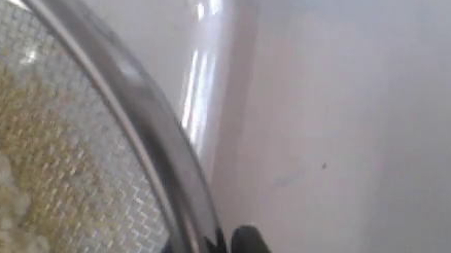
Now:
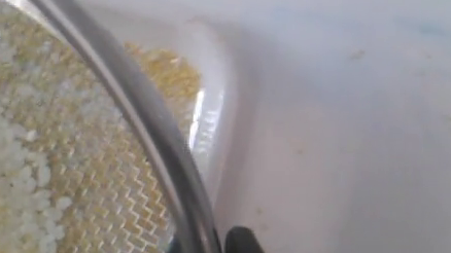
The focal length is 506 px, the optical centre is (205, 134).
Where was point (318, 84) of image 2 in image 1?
[314, 0]
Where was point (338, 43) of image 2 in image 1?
out of view
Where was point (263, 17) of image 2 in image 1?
out of view
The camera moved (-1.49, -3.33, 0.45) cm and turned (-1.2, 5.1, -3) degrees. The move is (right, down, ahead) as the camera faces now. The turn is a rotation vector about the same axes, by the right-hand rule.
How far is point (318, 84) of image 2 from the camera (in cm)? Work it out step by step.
Same point in image 1: (314, 0)
Lens distortion: small
Without the rotation = (314, 0) rotated by (1.2, -5.1, 3) degrees = (275, -5)
Shift in y = -5 − 84 = -89 px
Pixels from centre = -5 − 134 = -139 px
Depth = (focal length × move down − pixels from centre × move ahead) ÷ shift = (506 × (-3.33) − (-139) × 0.45) ÷ (-89) = (-1684.98 − (-62.55)) ÷ (-89) = -1622.43 ÷ (-89) = 18.2 cm
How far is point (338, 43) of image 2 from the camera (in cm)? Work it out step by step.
Same point in image 1: out of view, so can't triangulate
Estimated depth ≈ 18.2 cm
